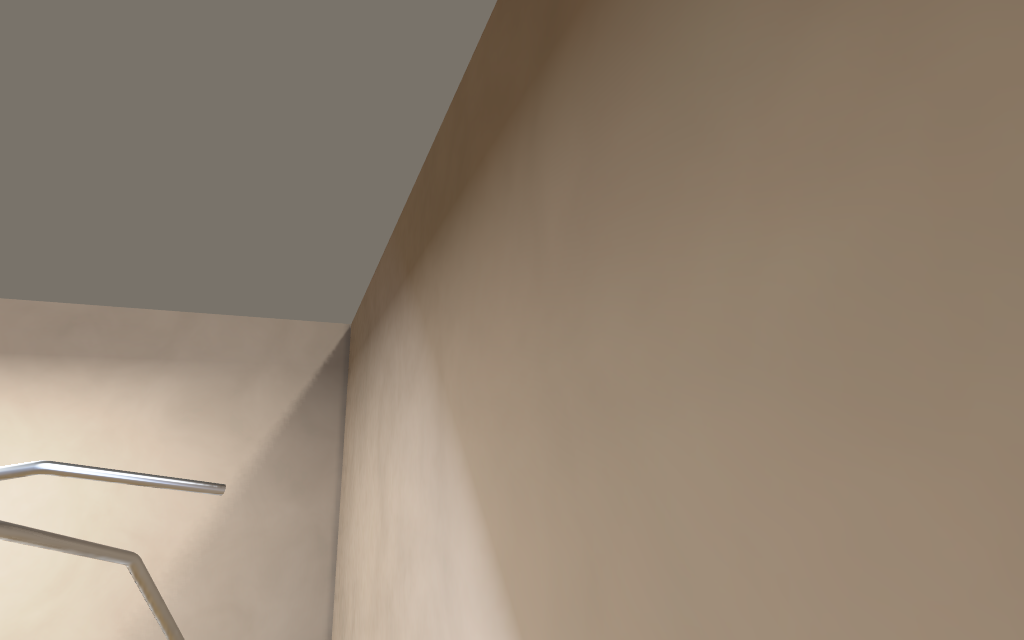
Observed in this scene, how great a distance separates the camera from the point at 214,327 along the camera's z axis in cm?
248.1

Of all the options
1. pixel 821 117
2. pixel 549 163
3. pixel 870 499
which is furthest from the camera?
pixel 549 163

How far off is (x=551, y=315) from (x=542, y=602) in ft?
0.98

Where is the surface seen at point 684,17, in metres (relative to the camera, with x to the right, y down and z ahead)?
(0.133, -0.234, 0.367)

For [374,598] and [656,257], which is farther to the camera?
[374,598]

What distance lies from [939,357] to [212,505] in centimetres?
279.1

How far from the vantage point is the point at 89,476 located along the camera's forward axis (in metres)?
0.98

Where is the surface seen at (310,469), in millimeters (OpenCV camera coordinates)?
(-1061, 787, 2499)

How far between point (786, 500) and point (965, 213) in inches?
6.34

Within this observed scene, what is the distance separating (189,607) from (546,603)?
247.5 cm

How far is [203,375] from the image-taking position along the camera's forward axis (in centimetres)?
240.9

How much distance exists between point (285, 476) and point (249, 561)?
40.5 cm

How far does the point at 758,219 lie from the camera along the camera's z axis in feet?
0.95

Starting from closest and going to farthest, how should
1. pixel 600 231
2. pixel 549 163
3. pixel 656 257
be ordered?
pixel 656 257 → pixel 600 231 → pixel 549 163

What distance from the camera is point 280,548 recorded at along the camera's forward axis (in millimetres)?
2360

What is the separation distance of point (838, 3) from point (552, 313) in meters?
0.34

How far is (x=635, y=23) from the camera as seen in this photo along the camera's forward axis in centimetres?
42.5

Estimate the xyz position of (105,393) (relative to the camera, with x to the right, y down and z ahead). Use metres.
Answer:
(-1.911, 0.345, 2.231)

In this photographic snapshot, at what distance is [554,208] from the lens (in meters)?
0.54

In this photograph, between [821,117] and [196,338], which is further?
[196,338]

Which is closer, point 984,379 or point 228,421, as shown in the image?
point 984,379

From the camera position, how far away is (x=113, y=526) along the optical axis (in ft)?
6.98

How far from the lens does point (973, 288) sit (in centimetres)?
19.4
